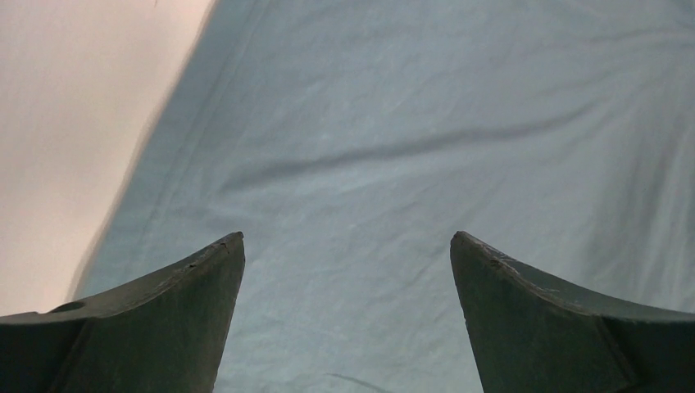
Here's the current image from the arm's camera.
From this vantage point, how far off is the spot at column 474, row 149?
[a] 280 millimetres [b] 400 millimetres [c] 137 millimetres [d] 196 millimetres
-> [a]
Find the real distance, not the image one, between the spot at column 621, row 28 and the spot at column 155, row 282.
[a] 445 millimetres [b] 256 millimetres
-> [a]
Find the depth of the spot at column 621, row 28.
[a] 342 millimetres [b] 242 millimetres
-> [a]
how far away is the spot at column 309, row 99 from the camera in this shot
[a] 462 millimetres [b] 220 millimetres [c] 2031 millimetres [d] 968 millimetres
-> [b]
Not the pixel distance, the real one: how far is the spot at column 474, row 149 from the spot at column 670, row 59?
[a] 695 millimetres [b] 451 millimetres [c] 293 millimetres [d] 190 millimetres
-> [c]
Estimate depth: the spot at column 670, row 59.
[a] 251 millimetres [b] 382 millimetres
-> [b]
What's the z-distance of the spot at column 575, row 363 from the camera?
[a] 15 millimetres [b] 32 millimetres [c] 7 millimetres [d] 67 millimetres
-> [d]
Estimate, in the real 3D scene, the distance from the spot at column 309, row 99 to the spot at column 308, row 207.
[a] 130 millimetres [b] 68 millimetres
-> [b]
